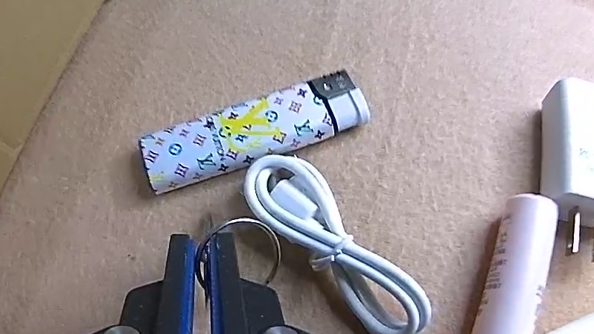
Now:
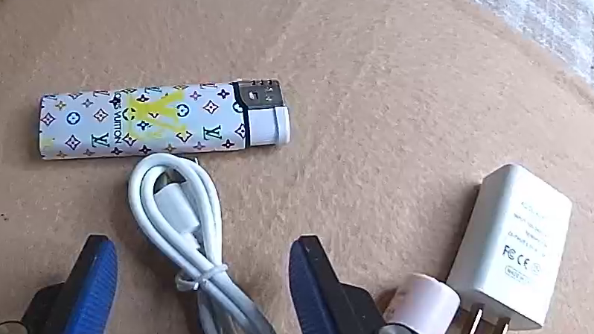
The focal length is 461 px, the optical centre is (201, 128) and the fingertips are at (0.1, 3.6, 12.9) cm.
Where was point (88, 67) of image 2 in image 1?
[170, 105]
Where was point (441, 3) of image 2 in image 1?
out of view
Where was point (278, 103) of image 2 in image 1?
[351, 87]
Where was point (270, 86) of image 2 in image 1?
[339, 75]
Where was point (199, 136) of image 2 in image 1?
[292, 134]
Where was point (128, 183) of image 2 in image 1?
[243, 191]
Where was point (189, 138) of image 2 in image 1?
[284, 138]
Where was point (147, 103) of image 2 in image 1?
[238, 118]
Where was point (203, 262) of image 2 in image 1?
[331, 237]
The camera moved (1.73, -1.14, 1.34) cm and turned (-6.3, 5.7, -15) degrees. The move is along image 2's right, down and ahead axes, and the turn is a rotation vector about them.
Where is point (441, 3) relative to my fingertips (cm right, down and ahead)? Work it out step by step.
In image 1: out of view, so can't triangulate
Depth ≈ 17.9 cm
Right of the camera ≈ 10.7 cm
Down from the camera ≈ -5.5 cm
Offset = (right, down, depth) - fingertips = (10.7, -5.5, 17.9) - (0.1, 3.6, 12.9) = (10.6, -9.1, 5.0) cm
Between the fingers? no
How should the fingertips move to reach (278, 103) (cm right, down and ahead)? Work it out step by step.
In image 1: (351, 87)
Lens distortion: too large to triangulate
Depth ≈ 14.8 cm
Right of the camera = (x - centre x) · depth / focal length = (278 - 201) · 14.8 / 461 = 2.5 cm
Down from the camera = (y - centre y) · depth / focal length = (103 - 128) · 14.8 / 461 = -0.8 cm
Offset = (right, down, depth) - fingertips = (2.5, -0.8, 14.8) - (0.1, 3.6, 12.9) = (2.4, -4.4, 1.9) cm
Between the fingers? no
